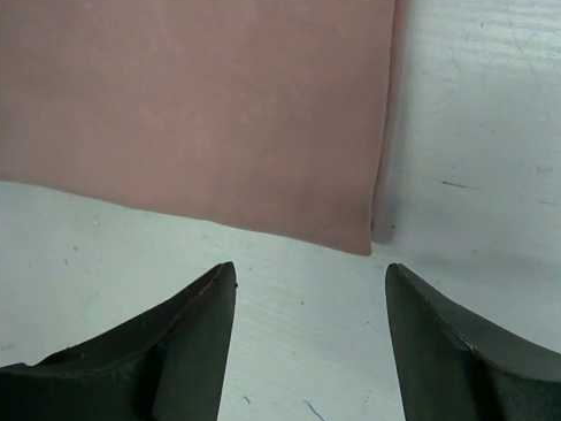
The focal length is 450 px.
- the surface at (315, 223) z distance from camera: 8.3 inches
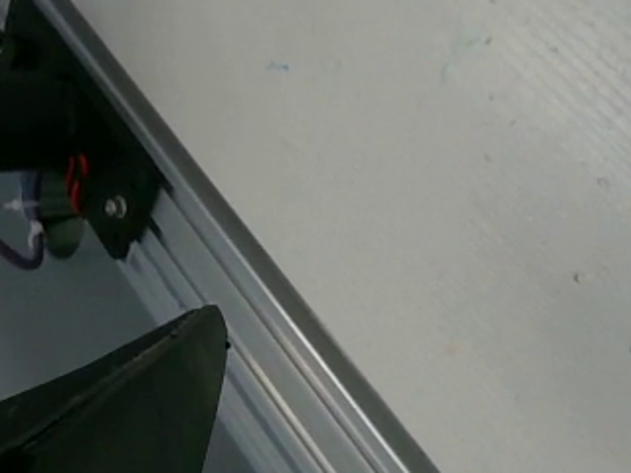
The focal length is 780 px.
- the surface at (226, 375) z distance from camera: 17.2 inches
